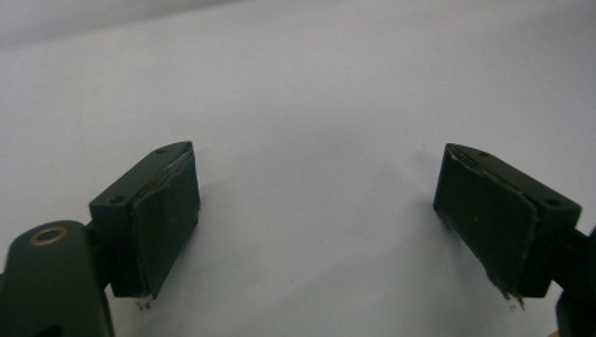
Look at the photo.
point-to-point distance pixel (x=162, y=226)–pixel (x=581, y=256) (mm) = 90
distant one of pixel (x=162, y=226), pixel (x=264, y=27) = pixel (x=264, y=27)
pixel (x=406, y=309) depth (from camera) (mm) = 91
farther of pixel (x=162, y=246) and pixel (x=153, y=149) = pixel (x=153, y=149)
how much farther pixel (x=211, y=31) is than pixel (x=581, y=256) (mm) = 101
